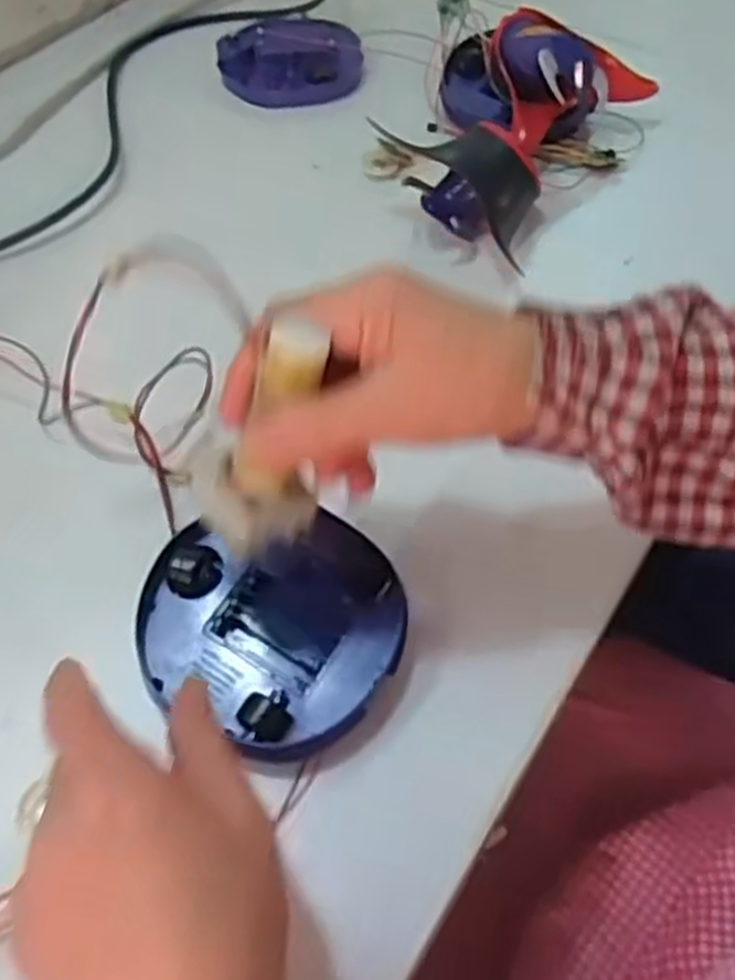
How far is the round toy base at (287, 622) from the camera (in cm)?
37.9
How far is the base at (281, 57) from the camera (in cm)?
68.2
